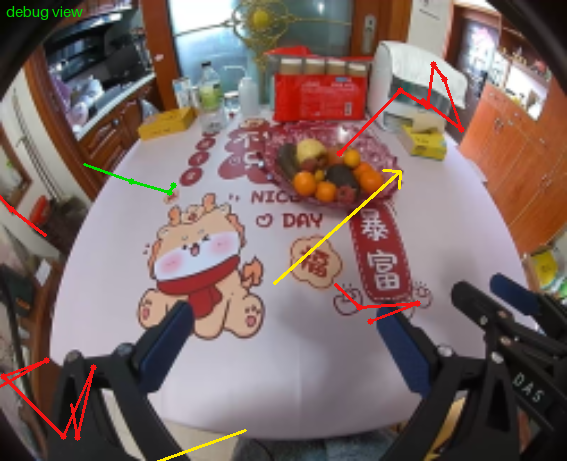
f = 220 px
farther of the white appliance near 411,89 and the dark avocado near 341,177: white appliance
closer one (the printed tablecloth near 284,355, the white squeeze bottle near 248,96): printed tablecloth
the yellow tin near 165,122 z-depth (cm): 54.0
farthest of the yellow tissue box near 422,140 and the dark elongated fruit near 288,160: yellow tissue box
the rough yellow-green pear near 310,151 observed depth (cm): 37.7
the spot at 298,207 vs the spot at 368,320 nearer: spot at 368,320
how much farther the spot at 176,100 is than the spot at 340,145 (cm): 19.8
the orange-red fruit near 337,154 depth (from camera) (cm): 39.3
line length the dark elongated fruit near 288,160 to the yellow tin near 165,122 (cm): 46.7
